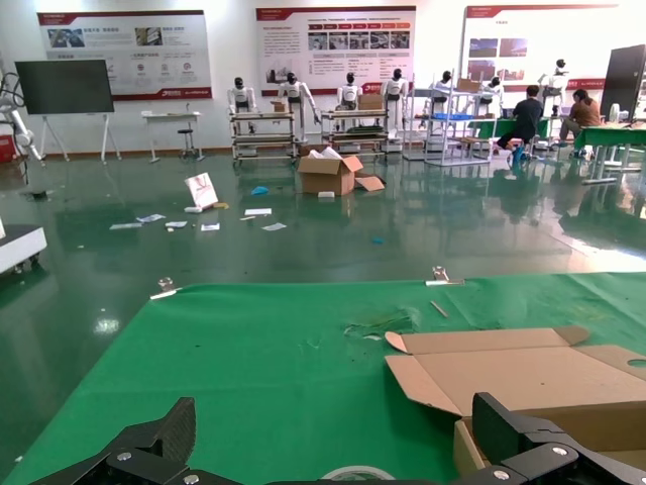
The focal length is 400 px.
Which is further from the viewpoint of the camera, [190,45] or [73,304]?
[190,45]

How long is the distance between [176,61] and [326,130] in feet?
7.640

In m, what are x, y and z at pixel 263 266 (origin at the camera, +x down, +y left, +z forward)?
(0.174, 0.381, 2.691)

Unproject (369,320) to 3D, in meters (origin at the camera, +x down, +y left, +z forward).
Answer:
(0.136, -0.084, 0.674)

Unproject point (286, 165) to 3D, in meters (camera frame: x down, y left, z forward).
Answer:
(-1.074, 0.486, 5.663)

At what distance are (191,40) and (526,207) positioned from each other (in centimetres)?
481.0

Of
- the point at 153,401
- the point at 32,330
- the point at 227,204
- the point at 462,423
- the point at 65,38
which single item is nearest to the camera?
the point at 462,423

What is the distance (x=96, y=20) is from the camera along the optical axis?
17.371 ft

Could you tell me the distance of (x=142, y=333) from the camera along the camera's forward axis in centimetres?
65.5

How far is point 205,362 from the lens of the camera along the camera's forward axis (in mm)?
582

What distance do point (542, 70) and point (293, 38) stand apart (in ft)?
11.989

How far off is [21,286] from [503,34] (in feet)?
21.275

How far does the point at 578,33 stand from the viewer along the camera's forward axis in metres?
5.589

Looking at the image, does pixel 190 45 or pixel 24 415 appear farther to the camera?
pixel 190 45

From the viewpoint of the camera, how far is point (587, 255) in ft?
8.987

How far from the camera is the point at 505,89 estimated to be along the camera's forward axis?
5.794 meters

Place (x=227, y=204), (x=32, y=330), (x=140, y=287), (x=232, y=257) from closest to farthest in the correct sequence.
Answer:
1. (x=32, y=330)
2. (x=140, y=287)
3. (x=232, y=257)
4. (x=227, y=204)

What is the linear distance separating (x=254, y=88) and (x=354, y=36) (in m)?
1.633

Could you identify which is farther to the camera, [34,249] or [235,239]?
[235,239]

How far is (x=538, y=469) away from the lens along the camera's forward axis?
95mm

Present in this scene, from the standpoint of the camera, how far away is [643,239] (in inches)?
118.15

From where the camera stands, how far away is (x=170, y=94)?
5776 mm

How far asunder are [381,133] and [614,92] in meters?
3.202
